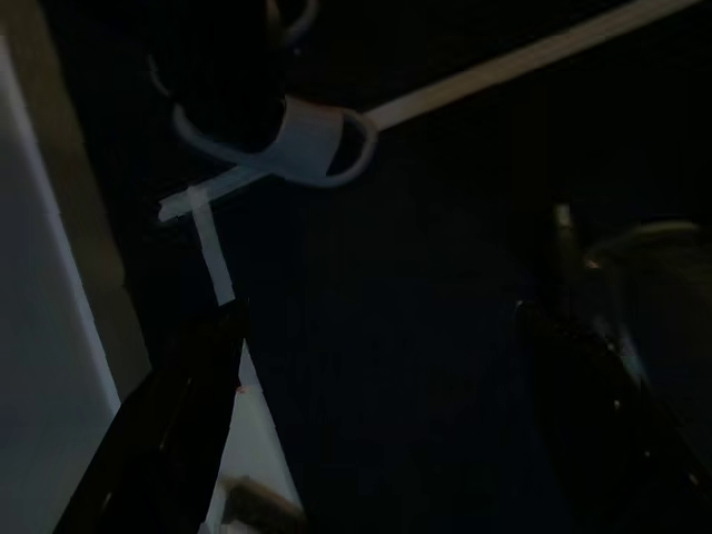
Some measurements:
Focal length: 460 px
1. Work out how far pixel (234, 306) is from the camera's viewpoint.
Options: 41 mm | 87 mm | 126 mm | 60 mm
87 mm
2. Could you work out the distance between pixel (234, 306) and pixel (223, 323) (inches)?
0.3 in
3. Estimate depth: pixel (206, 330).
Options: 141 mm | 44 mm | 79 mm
79 mm
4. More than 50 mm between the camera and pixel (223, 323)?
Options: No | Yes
Yes
